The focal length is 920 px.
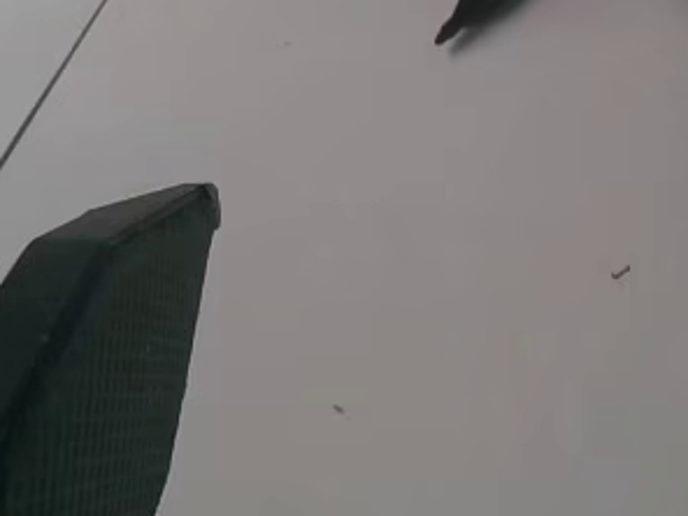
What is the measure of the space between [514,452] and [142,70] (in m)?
0.164

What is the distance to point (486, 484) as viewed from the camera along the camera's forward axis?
7.34 inches

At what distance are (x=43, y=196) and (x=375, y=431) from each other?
117 millimetres

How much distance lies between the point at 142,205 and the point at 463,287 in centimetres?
13.0

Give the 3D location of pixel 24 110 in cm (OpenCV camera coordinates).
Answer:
(-9.4, -4.4, 27.8)

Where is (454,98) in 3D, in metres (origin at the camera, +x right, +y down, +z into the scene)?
(0.031, -0.044, 0.251)

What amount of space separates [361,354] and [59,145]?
11.5 centimetres

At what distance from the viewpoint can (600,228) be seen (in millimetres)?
219

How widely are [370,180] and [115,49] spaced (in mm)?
103

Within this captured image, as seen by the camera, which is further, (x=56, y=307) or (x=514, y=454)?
(x=514, y=454)

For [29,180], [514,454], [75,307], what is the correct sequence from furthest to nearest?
[29,180]
[514,454]
[75,307]

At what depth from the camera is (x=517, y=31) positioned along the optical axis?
0.865 ft

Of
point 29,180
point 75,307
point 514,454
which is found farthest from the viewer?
point 29,180

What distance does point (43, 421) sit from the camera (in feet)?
0.220

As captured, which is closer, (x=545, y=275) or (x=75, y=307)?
(x=75, y=307)

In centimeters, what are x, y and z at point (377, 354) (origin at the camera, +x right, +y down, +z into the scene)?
(0.8, 2.1, 20.8)

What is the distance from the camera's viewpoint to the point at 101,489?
76 mm

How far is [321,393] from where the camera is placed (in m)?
0.204

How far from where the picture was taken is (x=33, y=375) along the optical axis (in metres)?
0.067

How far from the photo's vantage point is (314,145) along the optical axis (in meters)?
0.250

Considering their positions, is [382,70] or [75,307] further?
[382,70]

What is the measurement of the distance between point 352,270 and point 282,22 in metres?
0.101

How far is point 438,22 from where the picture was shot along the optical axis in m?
0.272
